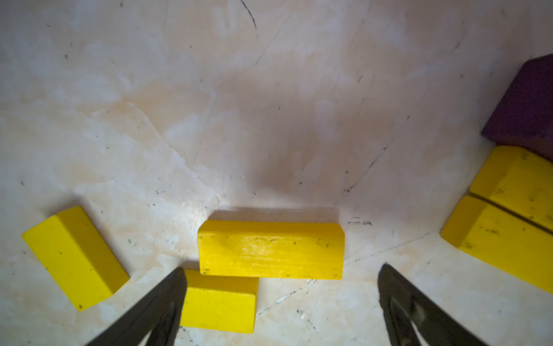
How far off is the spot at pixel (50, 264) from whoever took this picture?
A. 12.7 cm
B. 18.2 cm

A

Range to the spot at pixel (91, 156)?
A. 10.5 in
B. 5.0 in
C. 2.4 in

B

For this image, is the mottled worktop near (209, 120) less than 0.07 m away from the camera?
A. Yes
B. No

B

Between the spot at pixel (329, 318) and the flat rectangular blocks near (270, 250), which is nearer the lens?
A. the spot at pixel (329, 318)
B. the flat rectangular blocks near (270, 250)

B

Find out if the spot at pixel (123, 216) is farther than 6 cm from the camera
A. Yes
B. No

A

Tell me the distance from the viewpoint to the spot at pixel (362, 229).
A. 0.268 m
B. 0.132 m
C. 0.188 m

B

